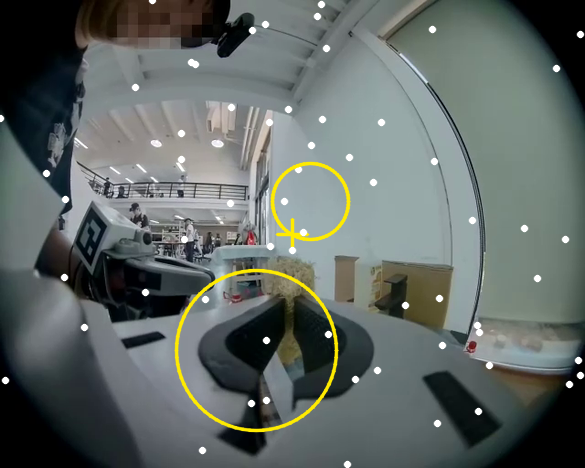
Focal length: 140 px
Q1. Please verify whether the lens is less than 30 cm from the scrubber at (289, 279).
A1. yes

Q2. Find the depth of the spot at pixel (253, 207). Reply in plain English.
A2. It's about 549.0 cm away.

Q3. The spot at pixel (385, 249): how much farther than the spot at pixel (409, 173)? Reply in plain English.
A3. Depth difference is 10.9 cm.

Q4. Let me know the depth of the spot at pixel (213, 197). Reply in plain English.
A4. It's 560.5 cm away.

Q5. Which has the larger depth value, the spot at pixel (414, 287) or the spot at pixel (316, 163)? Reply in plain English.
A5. the spot at pixel (316, 163)

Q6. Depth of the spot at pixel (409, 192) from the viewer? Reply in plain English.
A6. About 44.5 cm from the camera.

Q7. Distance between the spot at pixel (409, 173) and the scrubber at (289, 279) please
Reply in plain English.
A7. It comes to 63.2 cm.

